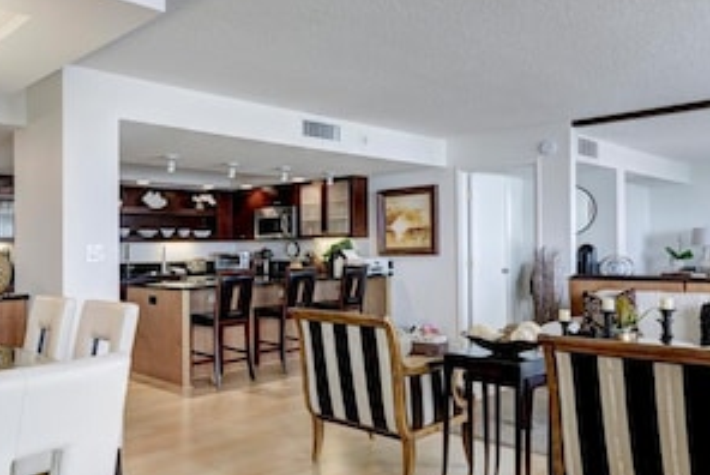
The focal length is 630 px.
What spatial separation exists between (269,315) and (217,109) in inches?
86.4

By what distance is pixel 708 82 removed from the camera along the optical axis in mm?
5536

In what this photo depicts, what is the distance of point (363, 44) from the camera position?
4.01m

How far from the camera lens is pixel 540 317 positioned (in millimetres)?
7158

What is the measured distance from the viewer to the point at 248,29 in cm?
358

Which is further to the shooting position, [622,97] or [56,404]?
[622,97]

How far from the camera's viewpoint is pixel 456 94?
5527 millimetres

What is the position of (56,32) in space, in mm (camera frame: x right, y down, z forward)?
(-1308, -897, 2561)

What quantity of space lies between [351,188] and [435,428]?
17.5 feet

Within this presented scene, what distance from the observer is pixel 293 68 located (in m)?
4.43

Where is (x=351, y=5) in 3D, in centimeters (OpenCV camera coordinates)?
(-5, -119, 333)

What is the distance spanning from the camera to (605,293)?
5084mm

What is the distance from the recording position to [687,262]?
10.2 meters

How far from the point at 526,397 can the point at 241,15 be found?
7.80 ft

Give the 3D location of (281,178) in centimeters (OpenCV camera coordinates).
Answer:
(-106, -80, 855)

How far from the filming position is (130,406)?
177 inches

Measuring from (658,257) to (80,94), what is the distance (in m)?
9.40

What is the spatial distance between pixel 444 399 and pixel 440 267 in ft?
14.8

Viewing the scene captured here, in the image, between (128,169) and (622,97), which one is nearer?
(622,97)

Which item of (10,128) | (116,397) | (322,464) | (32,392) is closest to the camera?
(32,392)

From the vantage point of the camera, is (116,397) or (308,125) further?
(308,125)

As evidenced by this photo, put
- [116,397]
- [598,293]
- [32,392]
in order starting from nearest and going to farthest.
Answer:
[32,392] < [116,397] < [598,293]

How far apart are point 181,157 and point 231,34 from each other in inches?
113
